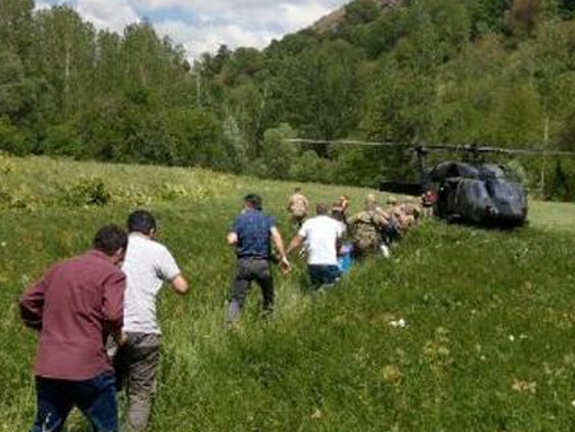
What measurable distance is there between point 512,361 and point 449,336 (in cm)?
129

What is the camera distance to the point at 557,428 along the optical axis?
25.9 feet

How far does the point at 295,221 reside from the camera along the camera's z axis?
2335cm

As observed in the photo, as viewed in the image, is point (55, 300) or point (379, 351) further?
point (379, 351)

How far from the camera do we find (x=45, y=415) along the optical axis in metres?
7.40

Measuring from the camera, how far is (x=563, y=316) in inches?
478

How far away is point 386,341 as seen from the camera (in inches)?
424

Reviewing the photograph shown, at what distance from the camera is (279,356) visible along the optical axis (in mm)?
10631

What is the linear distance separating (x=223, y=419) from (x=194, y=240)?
1629 cm

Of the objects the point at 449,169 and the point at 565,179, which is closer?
the point at 449,169

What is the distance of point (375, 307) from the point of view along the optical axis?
13.0 metres

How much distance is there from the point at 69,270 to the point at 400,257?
11.9m

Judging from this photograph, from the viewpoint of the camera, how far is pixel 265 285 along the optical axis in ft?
46.3

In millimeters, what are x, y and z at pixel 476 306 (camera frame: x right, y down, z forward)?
(2918, 1386, 13140)

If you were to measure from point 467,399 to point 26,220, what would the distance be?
2022 centimetres

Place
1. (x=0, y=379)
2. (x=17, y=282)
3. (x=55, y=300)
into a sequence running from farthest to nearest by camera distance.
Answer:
(x=17, y=282) > (x=0, y=379) > (x=55, y=300)

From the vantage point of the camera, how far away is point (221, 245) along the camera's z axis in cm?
2437

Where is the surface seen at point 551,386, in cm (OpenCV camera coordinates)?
(280, 180, 904)

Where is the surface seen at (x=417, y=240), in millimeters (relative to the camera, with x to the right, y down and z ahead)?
(3428, 639, 22425)

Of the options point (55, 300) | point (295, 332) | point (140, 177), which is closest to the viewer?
point (55, 300)

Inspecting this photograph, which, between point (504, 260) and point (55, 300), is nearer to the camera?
point (55, 300)

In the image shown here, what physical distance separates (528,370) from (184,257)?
537 inches

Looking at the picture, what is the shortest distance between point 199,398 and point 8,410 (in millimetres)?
1962
